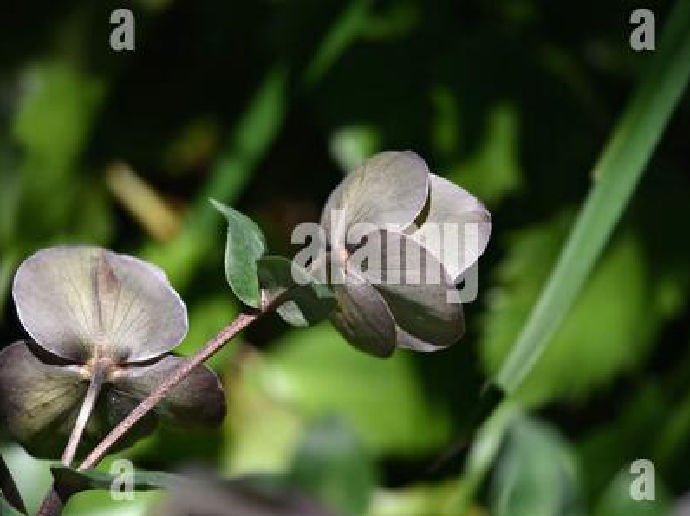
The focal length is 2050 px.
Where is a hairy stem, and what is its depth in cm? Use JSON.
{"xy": [149, 404], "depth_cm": 37.6}
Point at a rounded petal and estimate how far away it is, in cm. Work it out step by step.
Position in the image: (97, 305)
Opposite edges: (14, 284), (186, 324)
Apparent size = sqrt((186 - 14)^2 + (324 - 284)^2) = 177 px
True size ≈ 3.3 cm
Distance from the camera = focal length * true size / apparent size = 2050 * 3.3 / 177 = 38.2 cm
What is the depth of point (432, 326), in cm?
39.9
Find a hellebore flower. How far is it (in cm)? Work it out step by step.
Position in the image: (401, 253)
Opposite edges: (387, 355), (404, 153)
Apparent size = sqrt((404 - 387)^2 + (355 - 153)^2) = 203 px
True size ≈ 3.9 cm
Distance from the camera = focal length * true size / apparent size = 2050 * 3.9 / 203 = 39.4 cm
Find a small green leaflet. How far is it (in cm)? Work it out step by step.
Position in the image: (110, 480)
Opposite edges: (54, 478), (181, 480)
Apparent size = sqrt((181 - 54)^2 + (480 - 478)^2) = 127 px
True size ≈ 2.3 cm
Distance from the camera = focal length * true size / apparent size = 2050 * 2.3 / 127 = 37.1 cm
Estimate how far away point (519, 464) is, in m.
0.520
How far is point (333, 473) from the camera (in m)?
0.556
